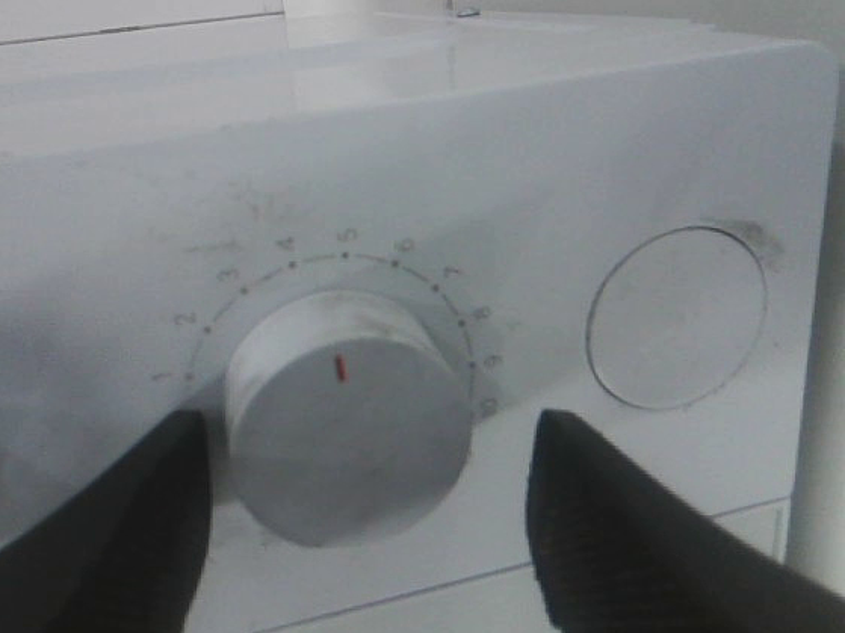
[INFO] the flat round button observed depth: 13.6 centimetres
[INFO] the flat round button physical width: 3.6 centimetres
